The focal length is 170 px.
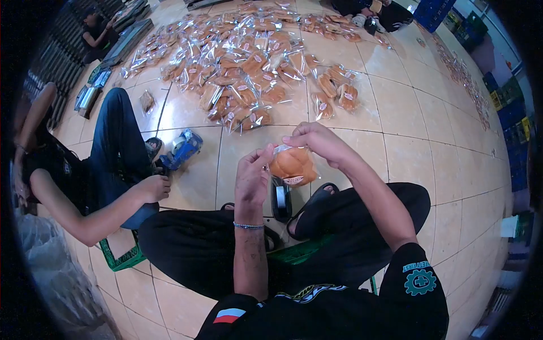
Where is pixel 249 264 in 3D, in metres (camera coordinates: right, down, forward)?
(-0.055, 0.197, 0.310)

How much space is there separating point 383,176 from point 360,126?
0.897 ft

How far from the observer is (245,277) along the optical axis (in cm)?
30.2

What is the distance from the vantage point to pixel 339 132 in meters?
0.77

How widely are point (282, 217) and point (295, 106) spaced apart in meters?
0.51

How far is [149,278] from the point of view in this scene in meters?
0.60

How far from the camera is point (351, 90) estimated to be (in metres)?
0.74

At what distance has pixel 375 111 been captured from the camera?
2.599 feet

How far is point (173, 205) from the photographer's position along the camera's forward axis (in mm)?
637

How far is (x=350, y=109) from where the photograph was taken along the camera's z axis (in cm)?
74.9

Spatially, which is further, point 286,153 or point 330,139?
point 286,153

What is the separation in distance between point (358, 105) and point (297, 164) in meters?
0.64

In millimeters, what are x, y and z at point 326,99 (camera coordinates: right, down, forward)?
(241, -330, 780)

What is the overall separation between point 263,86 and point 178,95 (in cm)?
48.5

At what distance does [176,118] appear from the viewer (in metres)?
0.77

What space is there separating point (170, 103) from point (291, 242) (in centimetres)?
94.0

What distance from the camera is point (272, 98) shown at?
0.78m

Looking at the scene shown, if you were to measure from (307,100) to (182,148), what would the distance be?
2.040 ft

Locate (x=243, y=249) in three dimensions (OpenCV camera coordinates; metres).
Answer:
(-0.066, 0.164, 0.315)
